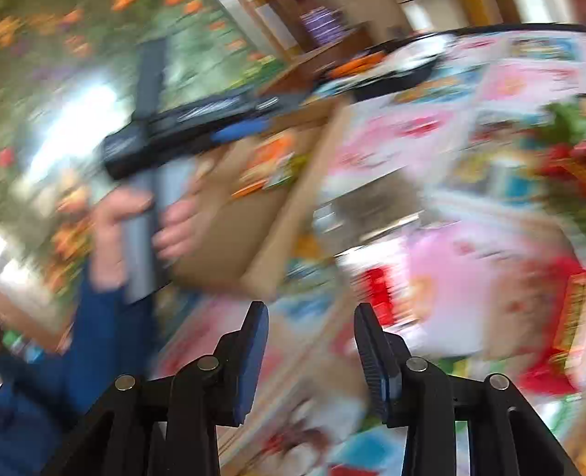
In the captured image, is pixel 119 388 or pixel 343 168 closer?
pixel 119 388

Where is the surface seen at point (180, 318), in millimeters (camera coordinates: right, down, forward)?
(-133, 93, 304)

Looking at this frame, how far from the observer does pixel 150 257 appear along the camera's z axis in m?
0.21

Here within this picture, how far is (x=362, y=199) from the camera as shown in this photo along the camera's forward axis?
204 mm

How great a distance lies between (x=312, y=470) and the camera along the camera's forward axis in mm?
120

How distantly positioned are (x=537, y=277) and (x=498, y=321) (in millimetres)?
35

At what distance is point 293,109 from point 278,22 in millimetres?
1627

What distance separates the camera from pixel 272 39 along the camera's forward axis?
4.036ft

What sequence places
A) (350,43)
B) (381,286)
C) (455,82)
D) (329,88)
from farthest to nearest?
1. (350,43)
2. (329,88)
3. (455,82)
4. (381,286)

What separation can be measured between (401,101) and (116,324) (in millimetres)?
421

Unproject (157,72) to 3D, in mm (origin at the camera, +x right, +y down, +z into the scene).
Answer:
(-106, -126, 173)

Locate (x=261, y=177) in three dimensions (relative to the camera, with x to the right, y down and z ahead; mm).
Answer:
(-41, -76, 352)

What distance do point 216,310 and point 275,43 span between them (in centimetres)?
146.9

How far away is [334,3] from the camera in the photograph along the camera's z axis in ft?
4.40

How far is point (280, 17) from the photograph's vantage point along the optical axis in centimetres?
131.5

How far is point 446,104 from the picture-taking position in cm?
26.2

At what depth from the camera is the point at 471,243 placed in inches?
6.03

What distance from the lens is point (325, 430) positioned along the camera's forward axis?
0.440 ft

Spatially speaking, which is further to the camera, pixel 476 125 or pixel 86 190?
pixel 86 190

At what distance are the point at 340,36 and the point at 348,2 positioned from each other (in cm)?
31.6

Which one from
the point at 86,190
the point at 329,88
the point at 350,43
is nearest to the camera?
the point at 329,88

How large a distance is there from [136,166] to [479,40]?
56.1 centimetres

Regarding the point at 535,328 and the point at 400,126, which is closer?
the point at 535,328
